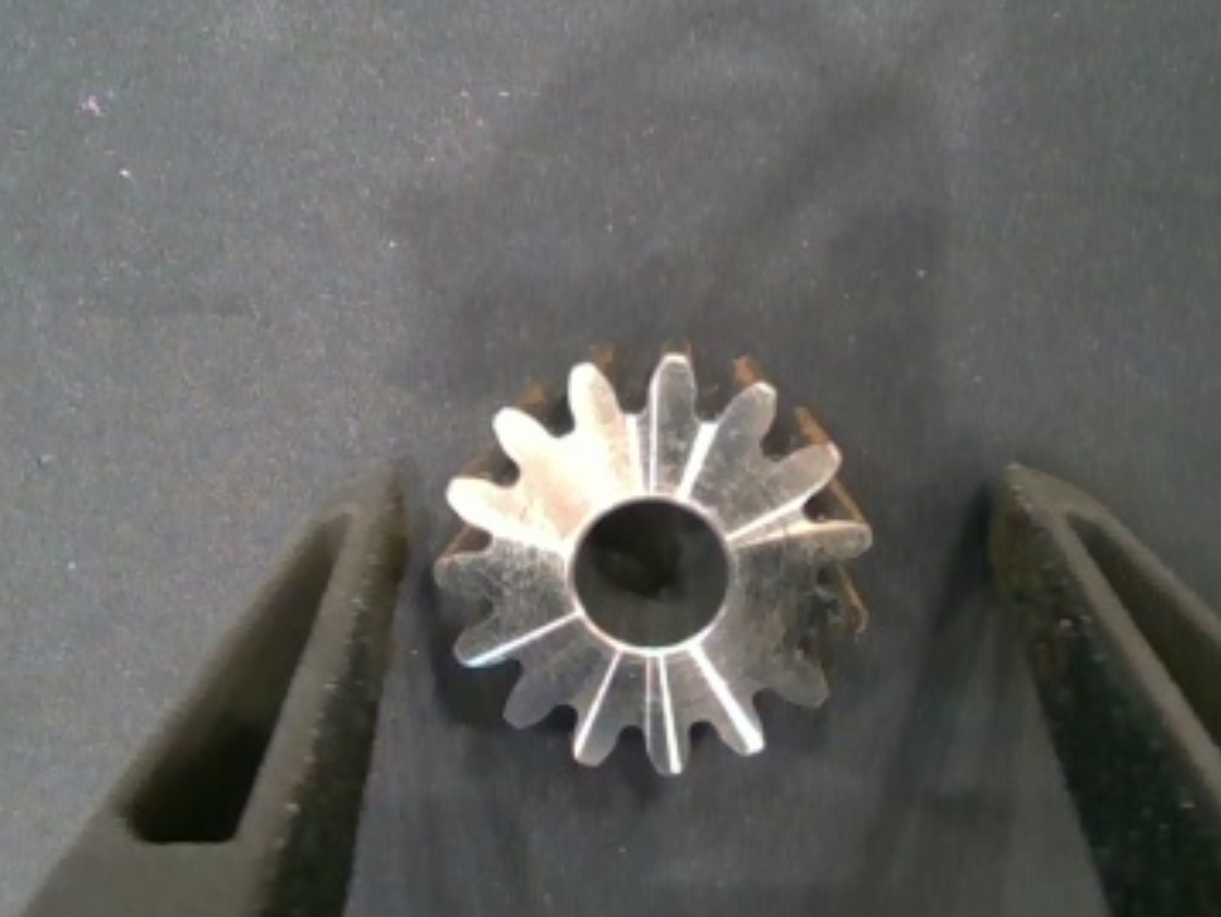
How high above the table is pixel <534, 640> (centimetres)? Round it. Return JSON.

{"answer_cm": 2}

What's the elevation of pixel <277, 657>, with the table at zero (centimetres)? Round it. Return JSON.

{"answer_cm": 4}

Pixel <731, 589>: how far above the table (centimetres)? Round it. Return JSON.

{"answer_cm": 2}

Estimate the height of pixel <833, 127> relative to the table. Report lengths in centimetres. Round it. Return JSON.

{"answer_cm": 0}

